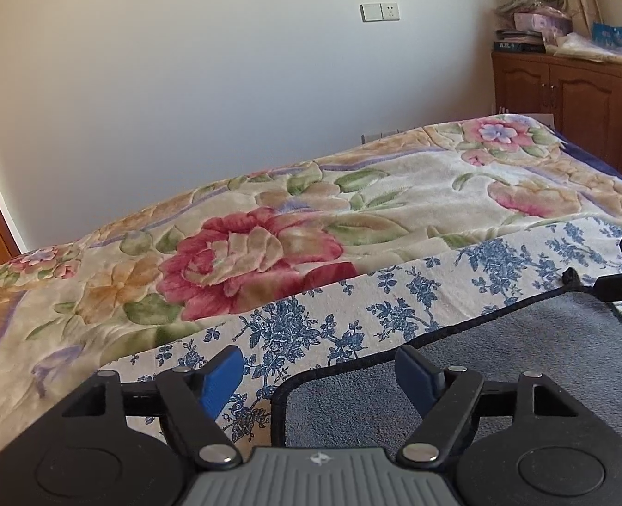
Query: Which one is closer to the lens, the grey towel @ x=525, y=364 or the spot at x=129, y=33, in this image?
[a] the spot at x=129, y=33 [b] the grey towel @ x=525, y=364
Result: [b]
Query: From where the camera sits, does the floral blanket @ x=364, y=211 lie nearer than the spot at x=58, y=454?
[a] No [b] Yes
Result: [a]
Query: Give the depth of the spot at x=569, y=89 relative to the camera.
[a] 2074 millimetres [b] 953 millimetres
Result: [b]
